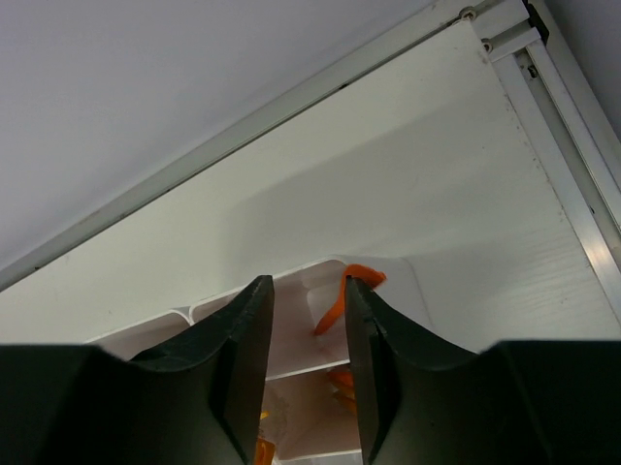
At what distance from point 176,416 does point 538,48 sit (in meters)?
0.322

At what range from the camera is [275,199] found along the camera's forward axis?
0.338 m

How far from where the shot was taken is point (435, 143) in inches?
11.00

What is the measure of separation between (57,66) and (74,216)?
264mm

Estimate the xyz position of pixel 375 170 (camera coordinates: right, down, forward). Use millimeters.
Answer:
(54, -47, 298)

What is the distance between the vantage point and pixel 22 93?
10.13 inches

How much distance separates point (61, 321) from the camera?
46.6cm

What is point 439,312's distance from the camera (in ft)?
0.895

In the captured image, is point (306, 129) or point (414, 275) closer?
point (414, 275)

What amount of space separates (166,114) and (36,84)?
96 millimetres

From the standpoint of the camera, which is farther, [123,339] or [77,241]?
[77,241]

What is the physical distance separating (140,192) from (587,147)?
1.354 feet

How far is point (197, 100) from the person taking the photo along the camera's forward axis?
324 mm

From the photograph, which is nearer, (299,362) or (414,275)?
(299,362)

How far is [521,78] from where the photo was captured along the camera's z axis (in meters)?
0.269

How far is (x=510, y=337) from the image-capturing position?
25.2 cm

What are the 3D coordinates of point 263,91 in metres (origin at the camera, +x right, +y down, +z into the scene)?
(-0.039, -0.124, 0.340)
